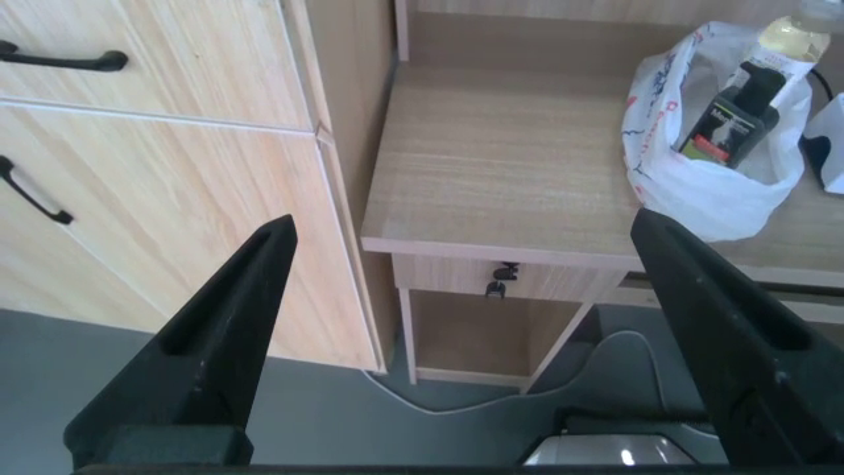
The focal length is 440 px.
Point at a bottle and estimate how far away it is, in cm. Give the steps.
Pixel: (740, 118)
Opposite edges: (715, 99), (761, 138)
Size in the image = sqrt((761 - 715)^2 + (138 - 99)^2) = 60 px
Physical size: about 6.1 cm
Depth = focal length * physical size / size in the image = 440 * 6.1 / 60 = 44.7 cm
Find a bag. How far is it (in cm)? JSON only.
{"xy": [722, 199], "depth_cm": 41.0}
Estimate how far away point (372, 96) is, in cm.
55.1
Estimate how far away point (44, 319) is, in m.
1.18
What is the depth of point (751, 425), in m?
0.08
